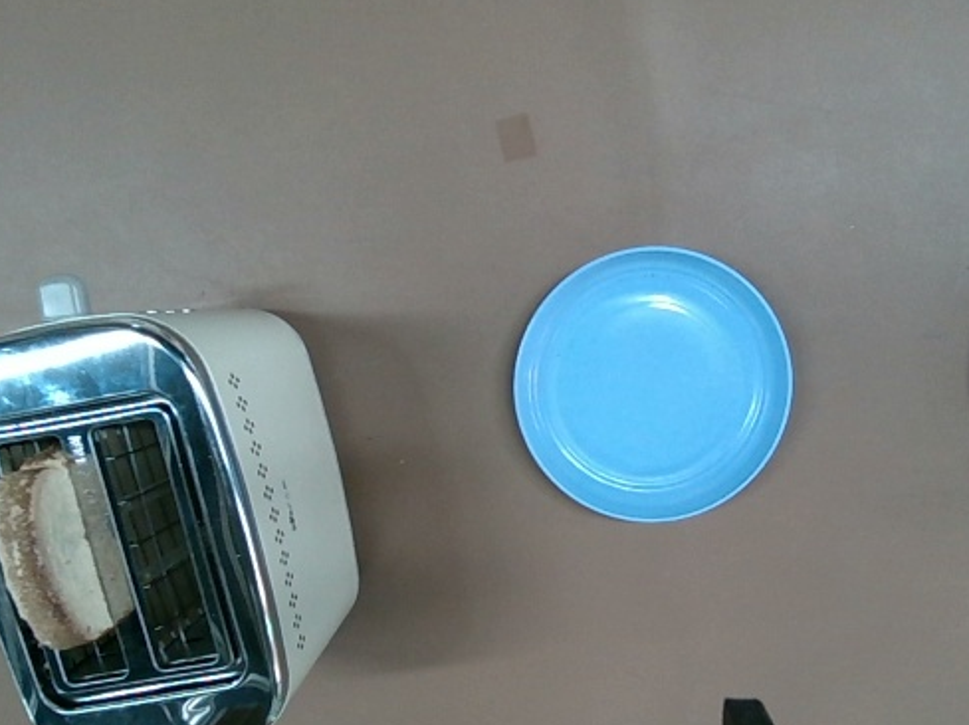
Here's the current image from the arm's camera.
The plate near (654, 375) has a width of 8 inches.
